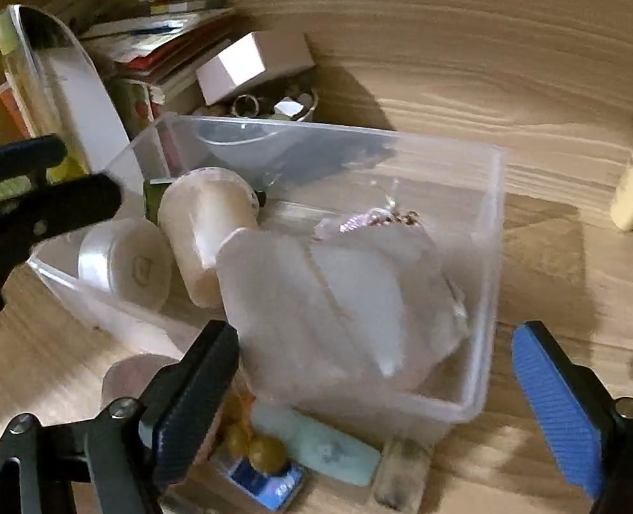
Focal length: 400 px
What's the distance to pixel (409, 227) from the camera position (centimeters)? 18.4 centimeters.
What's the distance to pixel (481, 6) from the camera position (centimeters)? 22.2 centimeters.
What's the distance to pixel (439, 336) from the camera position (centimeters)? 15.1 centimeters.
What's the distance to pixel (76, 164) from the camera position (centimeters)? 38.0 centimeters.
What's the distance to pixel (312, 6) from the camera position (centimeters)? 28.3 centimeters.
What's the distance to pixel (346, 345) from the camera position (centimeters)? 13.7 centimeters.
